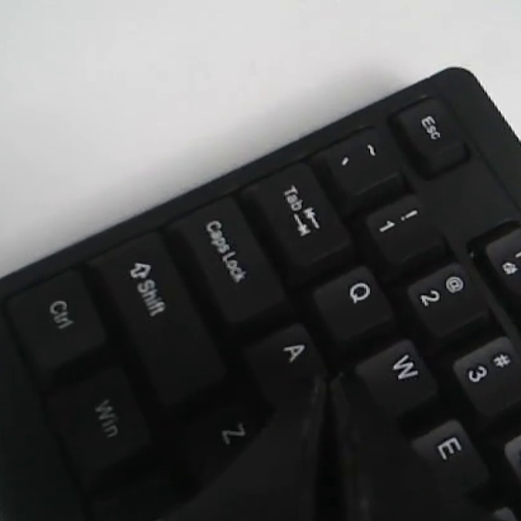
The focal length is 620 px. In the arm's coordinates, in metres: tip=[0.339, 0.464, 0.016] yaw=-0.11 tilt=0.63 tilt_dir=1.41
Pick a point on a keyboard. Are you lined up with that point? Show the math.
Keyboard: pixel (397, 250)
Where the gripper would land if it went straight down: (323, 455)
Gap right in the image ≈ 0.016 m
Gap up in the image ≈ 0.045 m
Image right, in the arm's axes = (cos(yaw), sin(yaw)) = (cos(-0.11), sin(-0.11)) = (0.994, -0.110)
Image up, in the arm's axes = (-sin(yaw), cos(yaw)) = (0.110, 0.994)
Move = gap right · image right + gap up · image up = 0.016 · (0.994, -0.110) + 0.045 · (0.110, 0.994) = (0.021, 0.043) m
New position = tip + move = (0.339, 0.464) + (0.021, 0.043) = (0.360, 0.507) m
Distance to move = √(0.021² + 0.043²) = 0.048 m
Lined up (within 0.02 m)? 0.048 ≥ 0.02, so no
